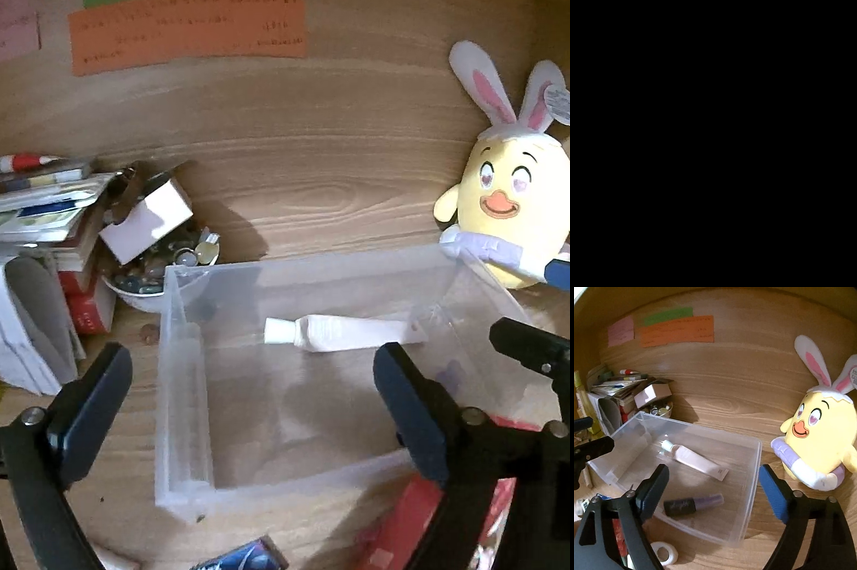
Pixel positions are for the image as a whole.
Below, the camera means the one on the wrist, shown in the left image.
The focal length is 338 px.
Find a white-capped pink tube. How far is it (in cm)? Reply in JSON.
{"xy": [341, 333], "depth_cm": 26.9}
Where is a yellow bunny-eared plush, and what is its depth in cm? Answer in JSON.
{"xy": [516, 214], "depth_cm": 25.7}
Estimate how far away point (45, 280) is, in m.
0.209
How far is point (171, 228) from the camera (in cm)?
26.1
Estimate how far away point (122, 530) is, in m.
0.148
